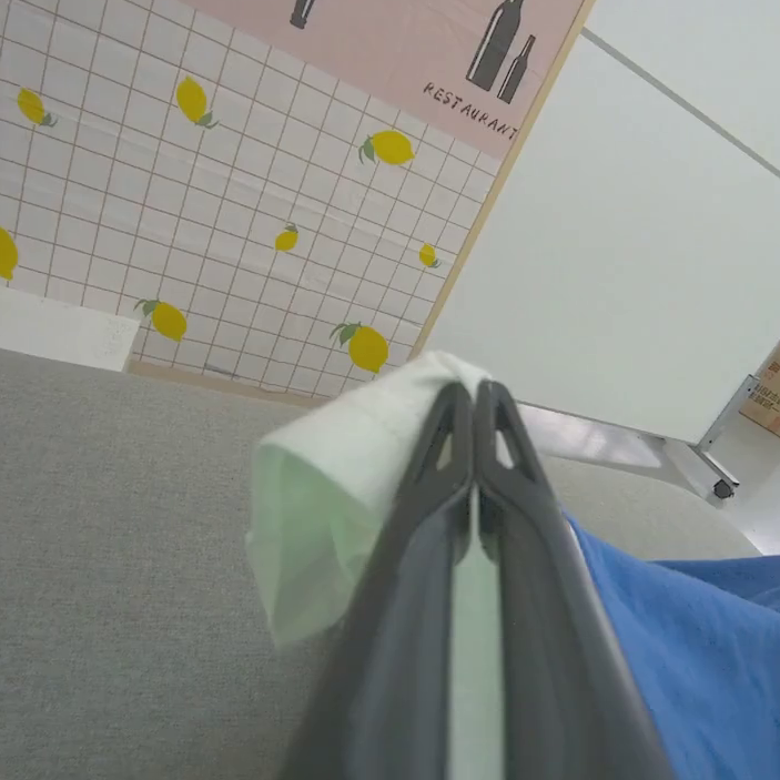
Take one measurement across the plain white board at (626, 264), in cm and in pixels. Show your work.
Real size ≈ 79.4 cm
Edge pixels: (529, 402), (718, 136)
Apparent size = √((718 − 529)² + (402 − 136)²) = 326 px
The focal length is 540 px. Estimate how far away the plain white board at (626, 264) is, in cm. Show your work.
Depth = focal length × real size ÷ apparent size = 540 × 79.4 ÷ 326 = 131.5 cm
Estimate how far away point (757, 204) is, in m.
1.384
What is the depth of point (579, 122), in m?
1.130
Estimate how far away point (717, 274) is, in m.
1.463
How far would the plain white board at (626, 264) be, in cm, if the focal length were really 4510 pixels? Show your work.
Depth = focal length × real size ÷ apparent size = 4510 × 79.4 ÷ 326 = 1098.4 cm
